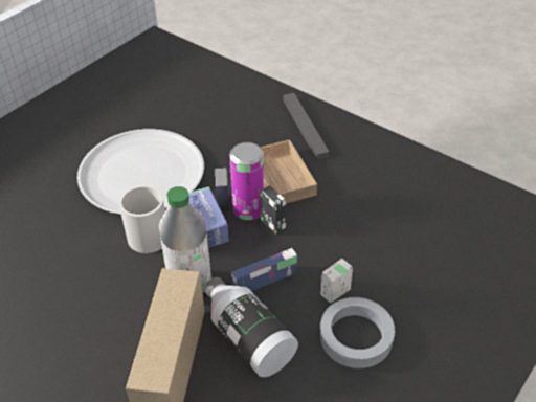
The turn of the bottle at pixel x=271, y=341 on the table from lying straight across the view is 53 deg.
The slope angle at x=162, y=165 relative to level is 0 deg.
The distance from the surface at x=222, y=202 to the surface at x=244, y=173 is 10 cm.
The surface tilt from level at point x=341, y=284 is 90 deg.
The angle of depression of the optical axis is 45 deg.
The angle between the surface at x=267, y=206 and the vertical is 0 deg.
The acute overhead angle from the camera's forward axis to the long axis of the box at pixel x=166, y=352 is 8 deg.
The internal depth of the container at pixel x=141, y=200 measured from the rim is 8 cm.
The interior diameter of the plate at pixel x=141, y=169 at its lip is 22 cm.
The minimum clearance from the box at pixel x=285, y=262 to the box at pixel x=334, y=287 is 6 cm.
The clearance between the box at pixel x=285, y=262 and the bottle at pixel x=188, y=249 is 3 cm.
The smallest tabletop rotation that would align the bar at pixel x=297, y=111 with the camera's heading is 18 deg.
